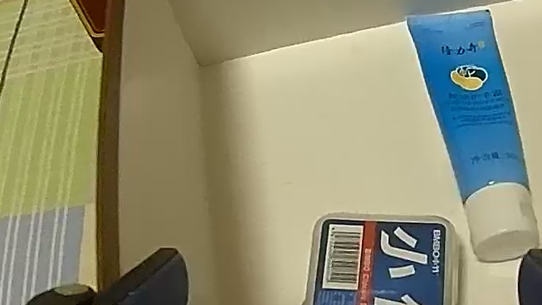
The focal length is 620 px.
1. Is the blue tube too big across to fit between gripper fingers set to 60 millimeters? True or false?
False.
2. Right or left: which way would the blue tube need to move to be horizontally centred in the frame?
Left.
